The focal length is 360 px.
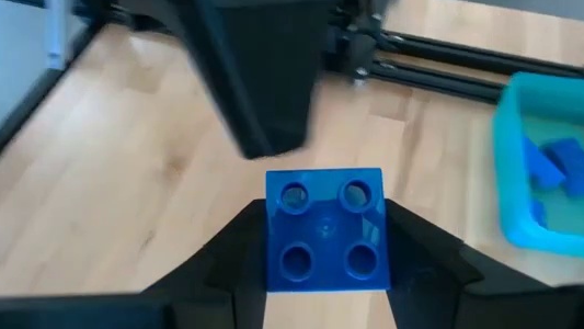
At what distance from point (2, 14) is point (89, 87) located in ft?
0.791

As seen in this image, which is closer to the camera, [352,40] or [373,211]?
[373,211]

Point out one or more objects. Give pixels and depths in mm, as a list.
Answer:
- small blue studded plastic brick (327, 229): 95 mm

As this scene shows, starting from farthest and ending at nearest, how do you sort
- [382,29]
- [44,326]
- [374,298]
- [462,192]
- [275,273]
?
[382,29], [462,192], [374,298], [275,273], [44,326]

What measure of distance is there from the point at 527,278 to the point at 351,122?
390mm

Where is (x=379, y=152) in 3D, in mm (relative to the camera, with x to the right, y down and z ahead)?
(104, -14, 423)

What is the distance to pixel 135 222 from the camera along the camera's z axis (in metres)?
0.394

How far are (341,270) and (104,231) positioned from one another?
37.1 cm

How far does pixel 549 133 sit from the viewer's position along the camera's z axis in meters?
0.423

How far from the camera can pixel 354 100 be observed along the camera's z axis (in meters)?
0.461

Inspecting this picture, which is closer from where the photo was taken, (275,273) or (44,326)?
(44,326)

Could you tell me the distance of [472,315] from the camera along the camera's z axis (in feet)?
0.188

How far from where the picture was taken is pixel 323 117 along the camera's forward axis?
0.450 m

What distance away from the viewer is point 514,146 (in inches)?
14.33

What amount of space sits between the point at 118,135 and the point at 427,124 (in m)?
0.387

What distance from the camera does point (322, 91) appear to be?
0.470m

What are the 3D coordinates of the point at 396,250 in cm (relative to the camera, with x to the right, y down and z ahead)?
(2.6, 2.1, 8.8)

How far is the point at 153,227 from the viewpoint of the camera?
0.390 meters
